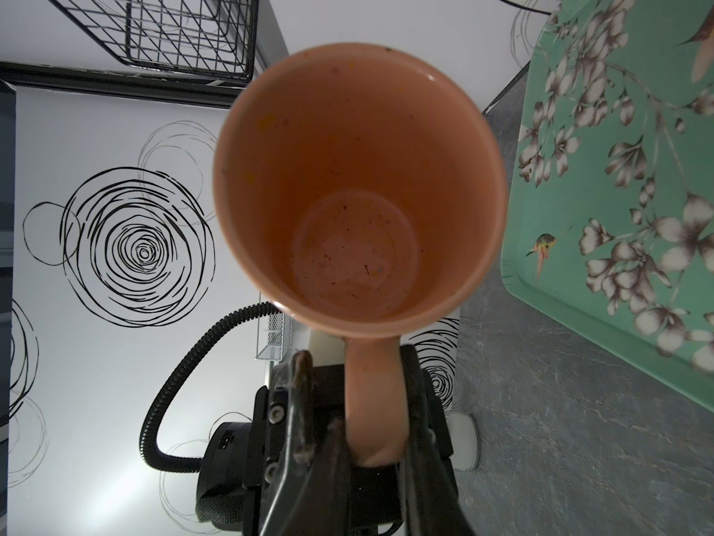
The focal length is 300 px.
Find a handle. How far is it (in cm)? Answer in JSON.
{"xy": [375, 389], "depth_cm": 8.0}
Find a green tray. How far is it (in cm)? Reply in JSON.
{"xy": [664, 166], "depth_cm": 21.5}
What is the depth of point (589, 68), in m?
0.295
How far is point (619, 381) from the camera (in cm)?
24.6
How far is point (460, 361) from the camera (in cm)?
59.4
